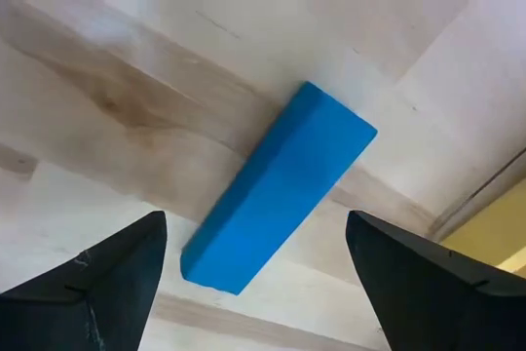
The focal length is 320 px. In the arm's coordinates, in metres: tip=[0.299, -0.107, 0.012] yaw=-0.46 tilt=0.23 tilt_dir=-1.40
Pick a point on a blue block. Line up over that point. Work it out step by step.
Blue block: pixel (277, 187)
Going straight down, the gripper lands at: (257, 203)
Error right in the image ≈ 0.007 m
Error up in the image ≈ 0.006 m
Image right, in the arm's axes = (cos(yaw), sin(yaw)) = (cos(-0.46), sin(-0.46)) = (0.896, -0.444)
Image up, in the arm's axes = (-sin(yaw), cos(yaw)) = (0.444, 0.896)
Move = error right × image right + error up × image up = 0.007 × (0.896, -0.444) + 0.006 × (0.444, 0.896) = (0.009, 0.002) m
Goal = tip + move = (0.299, -0.107) + (0.009, 0.002) = (0.308, -0.105) m
Length of the move = √(0.009² + 0.002²) = 0.009 m
Already lined up (within 0.02 m)? 0.009 < 0.02, so yes
